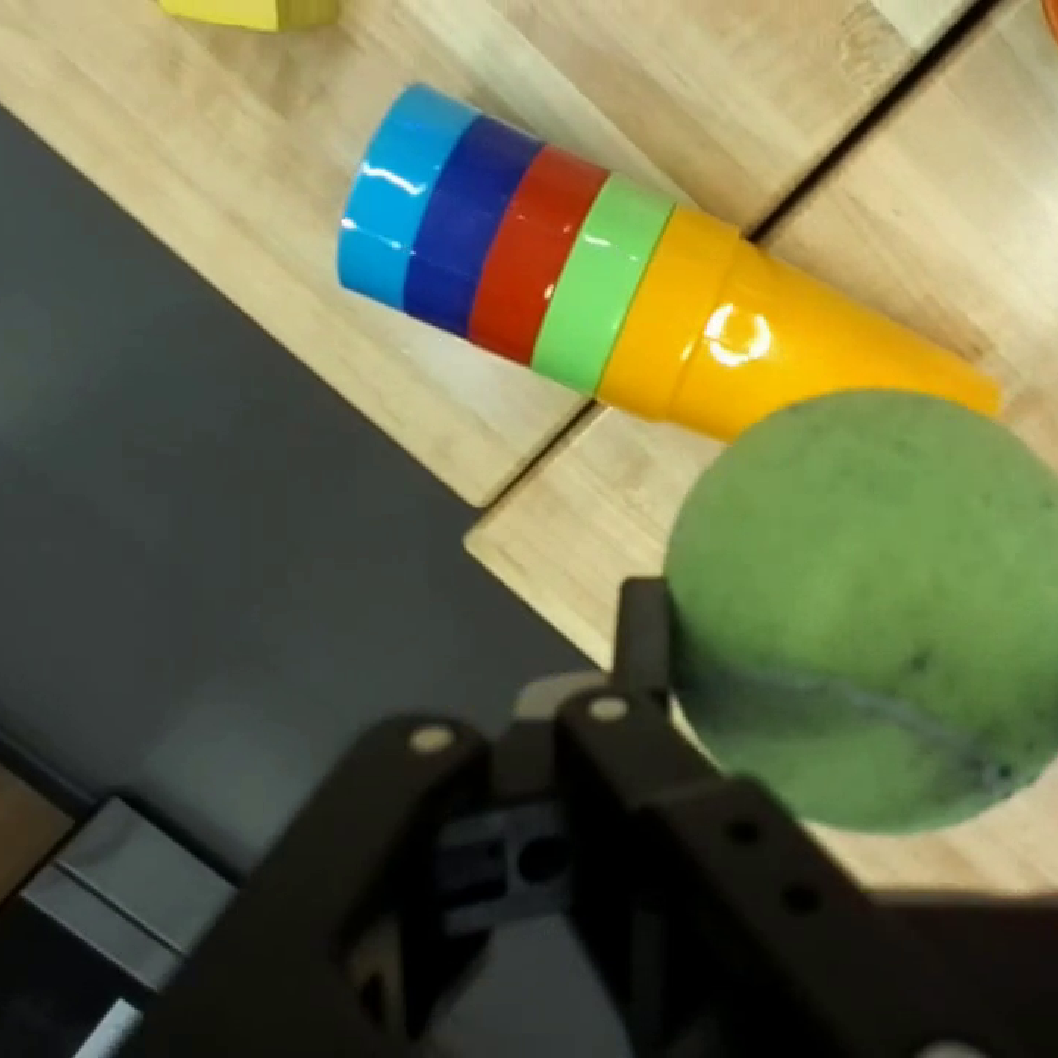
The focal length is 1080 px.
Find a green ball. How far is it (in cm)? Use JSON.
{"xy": [885, 592], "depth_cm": 14.2}
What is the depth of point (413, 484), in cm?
181.6
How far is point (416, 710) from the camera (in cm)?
206.5
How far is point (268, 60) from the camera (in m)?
0.478
